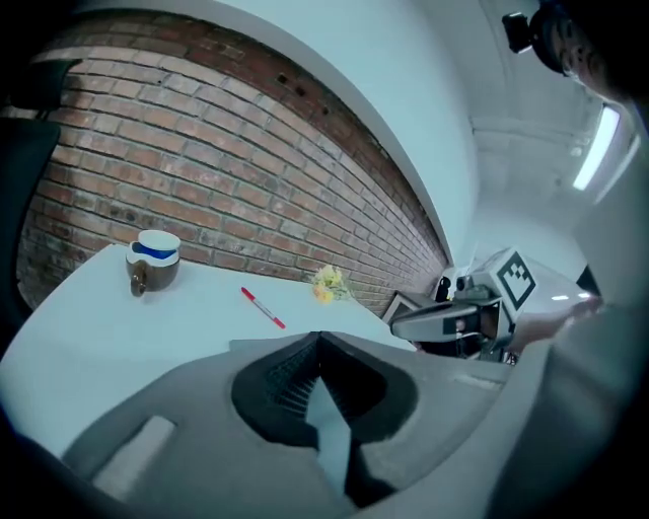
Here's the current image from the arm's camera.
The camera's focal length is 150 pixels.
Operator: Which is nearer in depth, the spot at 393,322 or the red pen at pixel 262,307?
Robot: the spot at 393,322
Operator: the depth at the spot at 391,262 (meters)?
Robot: approx. 1.073 m
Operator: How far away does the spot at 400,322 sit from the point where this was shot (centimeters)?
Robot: approx. 16.1 cm
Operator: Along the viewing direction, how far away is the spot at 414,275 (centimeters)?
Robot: approx. 144.9 cm
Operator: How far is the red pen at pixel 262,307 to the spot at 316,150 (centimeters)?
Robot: approx. 55.0 cm
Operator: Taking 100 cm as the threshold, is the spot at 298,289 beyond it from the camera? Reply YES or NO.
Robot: NO
